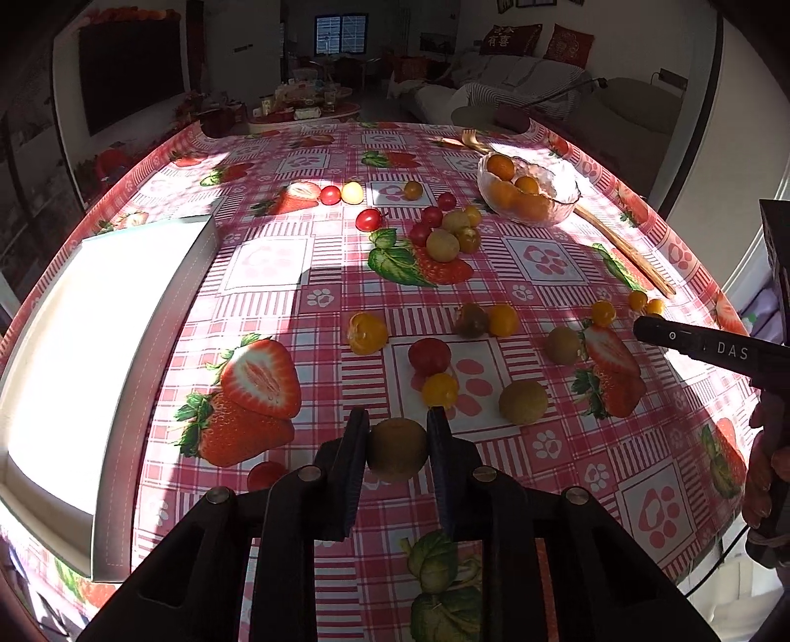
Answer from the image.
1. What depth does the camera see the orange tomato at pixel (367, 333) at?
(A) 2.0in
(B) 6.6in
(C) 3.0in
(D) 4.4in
(B)
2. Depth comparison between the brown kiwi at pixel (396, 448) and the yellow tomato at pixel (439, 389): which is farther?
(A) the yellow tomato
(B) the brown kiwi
(A)
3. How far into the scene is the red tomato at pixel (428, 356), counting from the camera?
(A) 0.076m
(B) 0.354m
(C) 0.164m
(C)
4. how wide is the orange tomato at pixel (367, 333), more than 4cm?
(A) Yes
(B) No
(B)
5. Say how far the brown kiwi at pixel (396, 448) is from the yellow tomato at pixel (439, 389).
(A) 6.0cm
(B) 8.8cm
(A)
